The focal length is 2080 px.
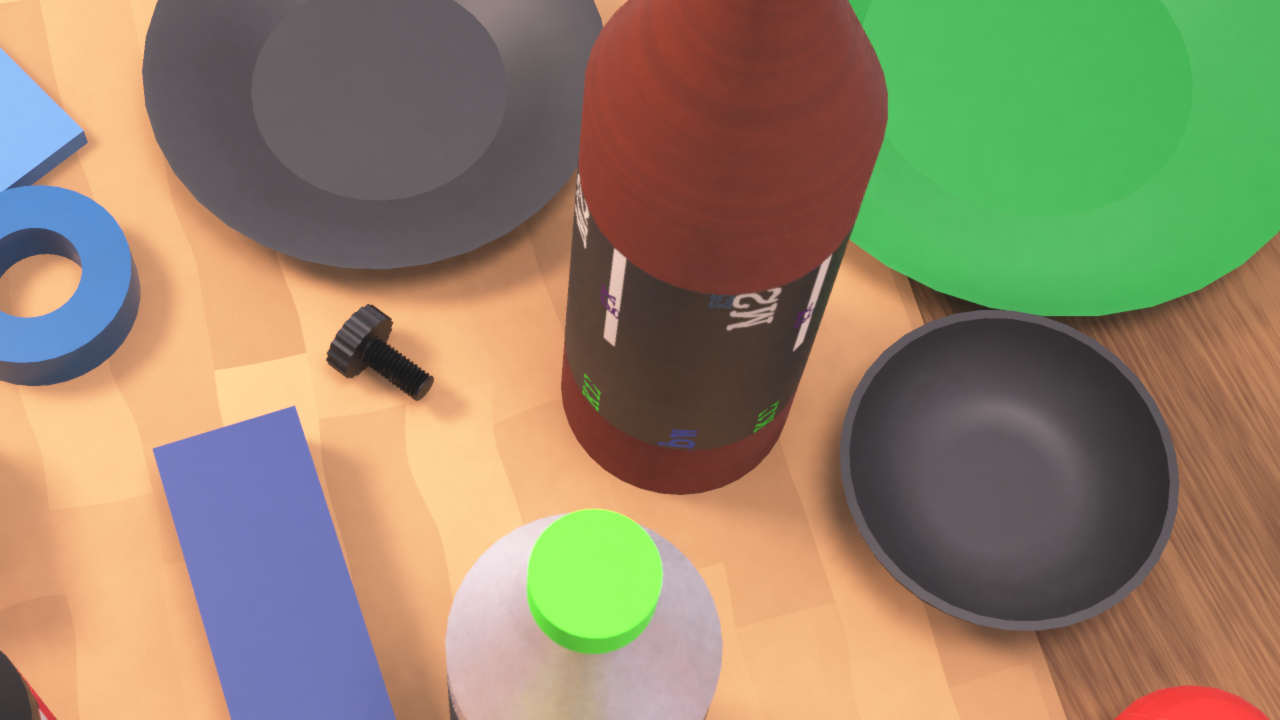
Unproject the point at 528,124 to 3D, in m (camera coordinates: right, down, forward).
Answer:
(-0.038, -0.081, 0.711)

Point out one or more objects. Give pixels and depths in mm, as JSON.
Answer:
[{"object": "bolt", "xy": [375, 353], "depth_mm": 666}, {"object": "bowl", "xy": [1009, 470], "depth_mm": 676}]

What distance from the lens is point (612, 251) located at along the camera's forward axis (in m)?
0.539

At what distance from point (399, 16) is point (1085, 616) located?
1.026ft

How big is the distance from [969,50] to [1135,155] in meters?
0.069

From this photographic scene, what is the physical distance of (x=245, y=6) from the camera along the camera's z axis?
72.2 cm

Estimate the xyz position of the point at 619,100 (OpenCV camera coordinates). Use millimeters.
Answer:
(-5, -62, 496)

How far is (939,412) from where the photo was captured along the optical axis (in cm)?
68.1

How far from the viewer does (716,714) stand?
642 millimetres

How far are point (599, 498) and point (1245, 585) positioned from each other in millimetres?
211

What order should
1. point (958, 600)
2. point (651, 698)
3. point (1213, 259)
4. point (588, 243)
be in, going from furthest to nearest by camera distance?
point (1213, 259), point (958, 600), point (588, 243), point (651, 698)

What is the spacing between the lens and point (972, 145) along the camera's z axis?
72.5 cm

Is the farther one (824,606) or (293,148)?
(293,148)

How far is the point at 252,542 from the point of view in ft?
2.052

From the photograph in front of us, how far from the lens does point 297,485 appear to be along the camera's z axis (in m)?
0.634

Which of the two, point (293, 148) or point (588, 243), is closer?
point (588, 243)

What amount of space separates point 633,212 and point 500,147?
20.7 centimetres

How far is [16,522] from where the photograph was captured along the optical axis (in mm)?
652
